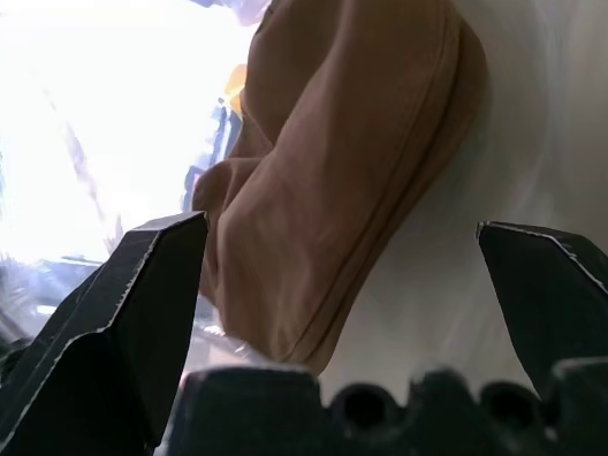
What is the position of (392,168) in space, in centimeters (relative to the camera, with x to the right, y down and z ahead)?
(2.1, -1.4, 10.9)

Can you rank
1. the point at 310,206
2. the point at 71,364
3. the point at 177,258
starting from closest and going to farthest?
the point at 71,364 < the point at 177,258 < the point at 310,206

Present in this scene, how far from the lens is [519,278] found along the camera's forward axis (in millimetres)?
87

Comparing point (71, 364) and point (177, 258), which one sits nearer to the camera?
point (71, 364)

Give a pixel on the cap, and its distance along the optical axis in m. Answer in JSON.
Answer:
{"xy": [349, 142], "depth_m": 0.108}

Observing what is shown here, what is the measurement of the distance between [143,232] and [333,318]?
0.077 m

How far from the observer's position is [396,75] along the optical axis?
106 mm

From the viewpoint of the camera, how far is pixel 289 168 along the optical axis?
12.2 cm

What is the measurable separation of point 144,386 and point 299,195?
65 millimetres

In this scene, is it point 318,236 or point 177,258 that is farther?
point 318,236

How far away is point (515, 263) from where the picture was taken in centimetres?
8.9

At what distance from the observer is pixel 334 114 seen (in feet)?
0.355

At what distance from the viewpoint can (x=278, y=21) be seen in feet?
0.495

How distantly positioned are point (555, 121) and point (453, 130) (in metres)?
0.028

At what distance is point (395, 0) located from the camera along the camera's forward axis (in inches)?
4.25

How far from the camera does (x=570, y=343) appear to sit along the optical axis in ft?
0.237

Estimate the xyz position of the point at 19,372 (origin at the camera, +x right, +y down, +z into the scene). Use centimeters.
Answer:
(-3.5, 1.8, 5.6)
